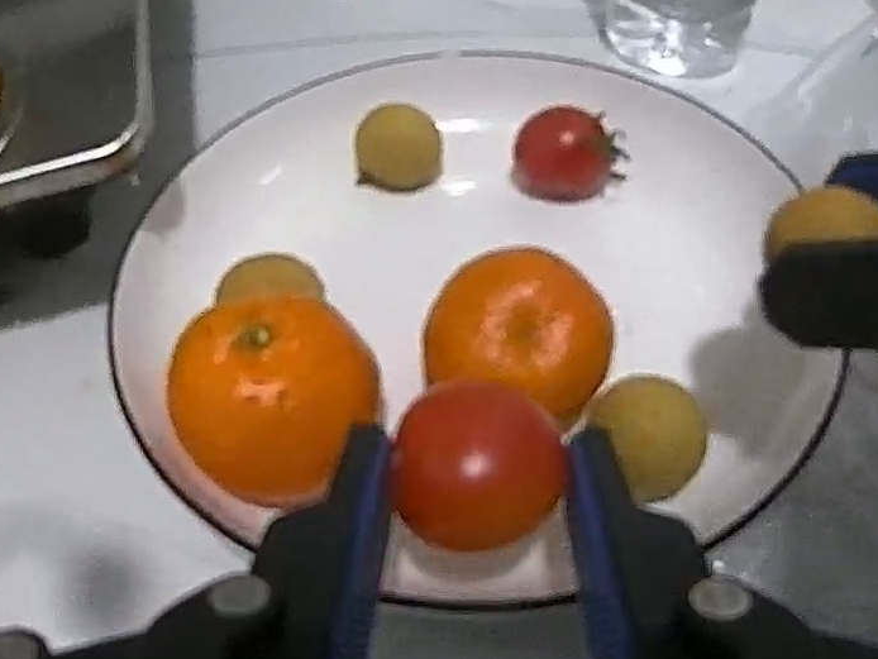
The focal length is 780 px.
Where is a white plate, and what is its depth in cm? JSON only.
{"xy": [671, 244], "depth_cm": 21.5}
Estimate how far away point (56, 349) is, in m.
0.200
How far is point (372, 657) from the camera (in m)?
0.142
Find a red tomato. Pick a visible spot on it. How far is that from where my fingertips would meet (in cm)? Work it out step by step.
Where the fingertips would meet: pixel (470, 462), depth ~ 13.1 cm
Red tomato: pixel (481, 467), depth ~ 11.2 cm
Forward = object depth - fingertip depth = 11.2 - 13.1 = -1.9 cm
Right of the fingertips ~ 0.2 cm
Down from the fingertips ~ -0.4 cm
Straight-line distance = sqrt(forward**2 + right**2 + down**2) = sqrt((-1.9)**2 + 0.2**2 + (-0.4)**2) = 2.0 cm
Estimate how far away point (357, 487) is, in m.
0.102
